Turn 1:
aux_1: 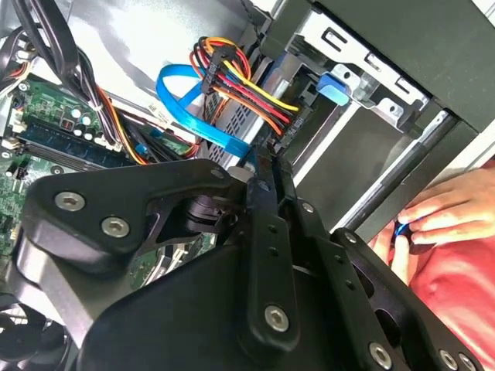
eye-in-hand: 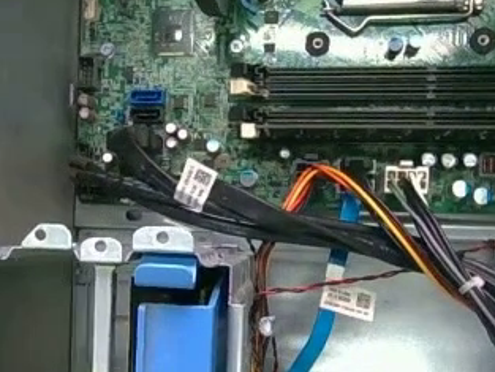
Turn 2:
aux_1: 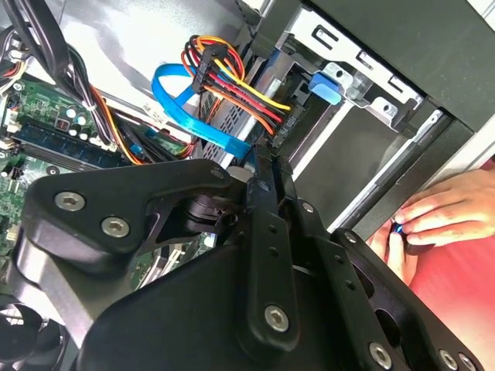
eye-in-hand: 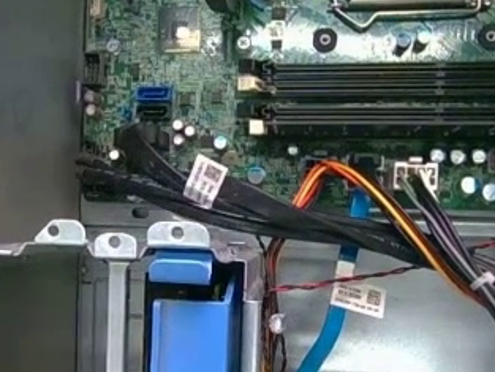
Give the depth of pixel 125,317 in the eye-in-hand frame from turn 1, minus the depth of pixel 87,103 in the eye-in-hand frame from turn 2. -5.0 in
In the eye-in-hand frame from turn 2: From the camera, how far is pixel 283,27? 12.6 in
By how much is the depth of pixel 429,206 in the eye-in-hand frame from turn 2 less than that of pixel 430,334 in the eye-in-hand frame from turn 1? 2.3 in
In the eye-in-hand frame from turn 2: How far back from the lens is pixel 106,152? 12.5 in
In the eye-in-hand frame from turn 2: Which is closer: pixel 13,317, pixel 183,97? pixel 13,317
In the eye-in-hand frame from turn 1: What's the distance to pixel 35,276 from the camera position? 10.7 in
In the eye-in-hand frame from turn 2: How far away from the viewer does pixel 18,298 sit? 9.4 in
